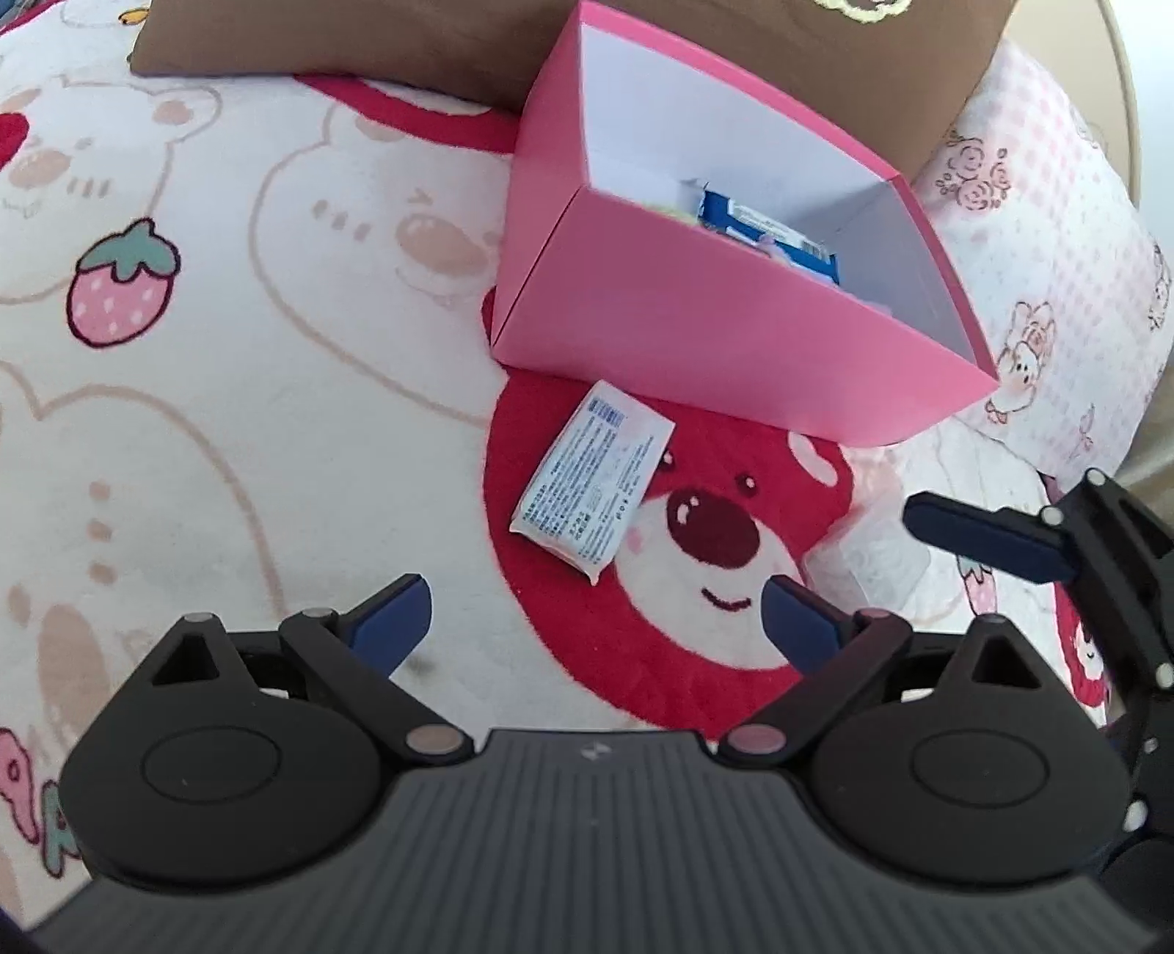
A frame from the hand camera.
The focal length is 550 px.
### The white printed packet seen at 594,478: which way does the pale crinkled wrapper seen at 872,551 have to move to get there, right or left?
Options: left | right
left

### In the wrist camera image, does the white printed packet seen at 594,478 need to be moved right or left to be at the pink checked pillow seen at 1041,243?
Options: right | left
right

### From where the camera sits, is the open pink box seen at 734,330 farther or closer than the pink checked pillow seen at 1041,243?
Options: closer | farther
closer

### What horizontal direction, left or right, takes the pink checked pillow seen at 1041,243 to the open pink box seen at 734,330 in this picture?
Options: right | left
left

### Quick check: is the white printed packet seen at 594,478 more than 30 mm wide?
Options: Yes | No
Yes

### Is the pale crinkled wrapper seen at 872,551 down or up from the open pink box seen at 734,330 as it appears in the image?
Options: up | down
down

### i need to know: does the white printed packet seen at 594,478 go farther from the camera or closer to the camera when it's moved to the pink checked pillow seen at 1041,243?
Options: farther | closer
farther

